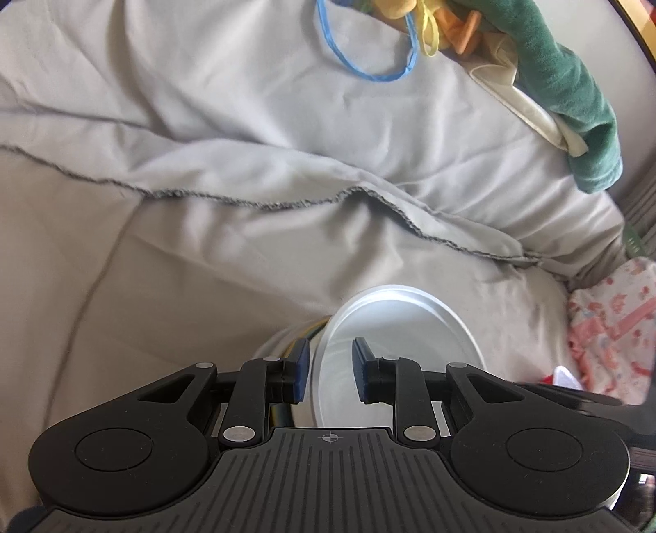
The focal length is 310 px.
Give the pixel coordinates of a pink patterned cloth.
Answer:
(611,328)

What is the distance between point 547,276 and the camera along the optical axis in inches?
24.78

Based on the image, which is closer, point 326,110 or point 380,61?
point 380,61

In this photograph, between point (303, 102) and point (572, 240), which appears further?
point (572, 240)

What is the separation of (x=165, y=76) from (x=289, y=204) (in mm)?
267

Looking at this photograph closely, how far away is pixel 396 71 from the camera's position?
374 millimetres

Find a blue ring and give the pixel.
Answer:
(364, 53)

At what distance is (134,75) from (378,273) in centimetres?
46.7

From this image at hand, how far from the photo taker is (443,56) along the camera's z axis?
14.10 inches

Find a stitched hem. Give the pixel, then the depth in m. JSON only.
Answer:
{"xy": [253, 205], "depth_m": 0.383}

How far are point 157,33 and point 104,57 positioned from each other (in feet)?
0.39

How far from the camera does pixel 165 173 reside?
363 mm

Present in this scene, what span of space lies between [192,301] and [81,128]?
39.1 centimetres

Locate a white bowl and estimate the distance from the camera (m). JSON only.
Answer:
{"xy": [406, 328], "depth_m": 0.191}

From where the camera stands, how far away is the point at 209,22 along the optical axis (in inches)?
11.44

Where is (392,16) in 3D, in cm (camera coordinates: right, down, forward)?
(9.1, -35.8, 31.7)

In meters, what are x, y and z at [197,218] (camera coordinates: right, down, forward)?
(-0.157, -0.061, 0.344)

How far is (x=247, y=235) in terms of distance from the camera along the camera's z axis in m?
0.35

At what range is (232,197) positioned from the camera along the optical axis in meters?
0.38

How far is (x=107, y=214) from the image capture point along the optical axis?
30.4 cm

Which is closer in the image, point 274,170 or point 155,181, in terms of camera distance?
point 155,181

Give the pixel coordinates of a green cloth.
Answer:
(574, 103)
